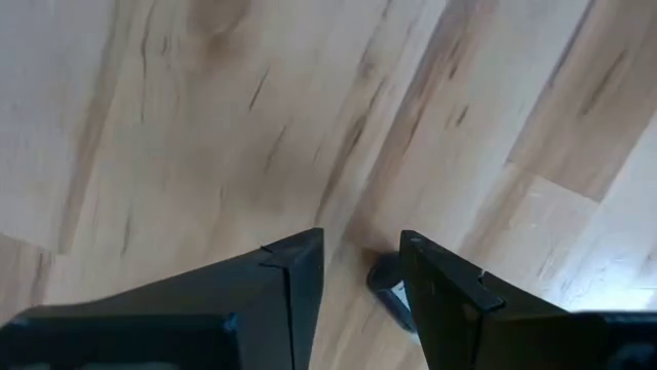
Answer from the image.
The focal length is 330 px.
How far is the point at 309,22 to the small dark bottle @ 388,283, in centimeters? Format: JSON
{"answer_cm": 9.4}

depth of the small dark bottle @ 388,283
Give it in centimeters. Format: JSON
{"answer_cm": 12.3}

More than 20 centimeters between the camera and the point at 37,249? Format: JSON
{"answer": false}

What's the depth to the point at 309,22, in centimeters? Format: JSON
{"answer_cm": 10.7}

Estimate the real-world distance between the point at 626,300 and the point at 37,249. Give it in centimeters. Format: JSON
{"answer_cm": 23.2}

